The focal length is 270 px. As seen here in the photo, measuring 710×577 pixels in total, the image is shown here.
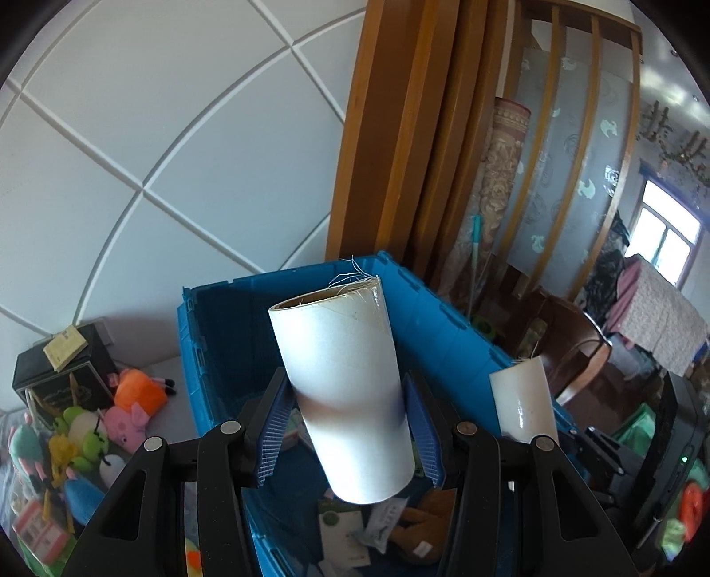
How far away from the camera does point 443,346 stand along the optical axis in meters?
0.464

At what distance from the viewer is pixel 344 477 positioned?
4.14 inches

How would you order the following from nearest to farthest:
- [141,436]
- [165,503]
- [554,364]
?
[165,503] < [141,436] < [554,364]

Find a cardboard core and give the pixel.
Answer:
[344,391]

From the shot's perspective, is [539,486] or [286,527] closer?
[539,486]

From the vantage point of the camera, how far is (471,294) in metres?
1.126

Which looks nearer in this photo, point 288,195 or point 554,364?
point 288,195

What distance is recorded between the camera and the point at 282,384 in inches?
4.10

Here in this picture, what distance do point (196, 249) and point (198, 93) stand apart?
347 mm

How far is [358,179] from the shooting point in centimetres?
57.5

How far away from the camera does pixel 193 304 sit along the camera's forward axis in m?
0.362

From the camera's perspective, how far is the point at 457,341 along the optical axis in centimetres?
43.6

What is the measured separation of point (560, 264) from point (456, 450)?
4.486 feet

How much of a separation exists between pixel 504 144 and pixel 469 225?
0.368 metres

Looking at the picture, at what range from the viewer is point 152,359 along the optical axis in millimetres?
594

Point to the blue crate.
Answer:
(213, 337)

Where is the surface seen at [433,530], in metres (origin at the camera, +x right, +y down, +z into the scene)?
(0.133, 0.360, 0.311)

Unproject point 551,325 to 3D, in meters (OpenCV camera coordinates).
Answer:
(0.770, 0.083, 0.842)

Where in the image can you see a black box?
(60, 377)

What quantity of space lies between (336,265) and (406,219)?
27.8 cm
